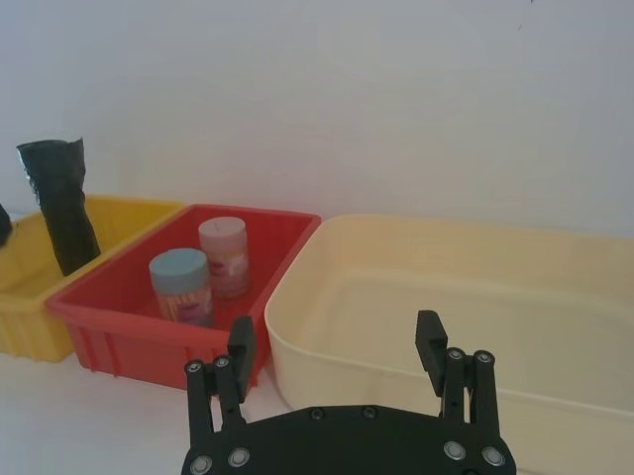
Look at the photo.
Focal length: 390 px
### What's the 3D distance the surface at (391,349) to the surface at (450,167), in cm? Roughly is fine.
Roughly 21 cm

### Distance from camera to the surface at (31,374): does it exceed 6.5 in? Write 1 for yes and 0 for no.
1

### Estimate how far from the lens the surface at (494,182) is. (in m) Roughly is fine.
Roughly 0.43 m

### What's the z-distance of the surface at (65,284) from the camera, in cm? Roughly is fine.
Roughly 34 cm

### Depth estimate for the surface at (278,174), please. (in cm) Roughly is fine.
Roughly 50 cm

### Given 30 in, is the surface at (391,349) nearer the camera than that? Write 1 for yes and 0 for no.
1

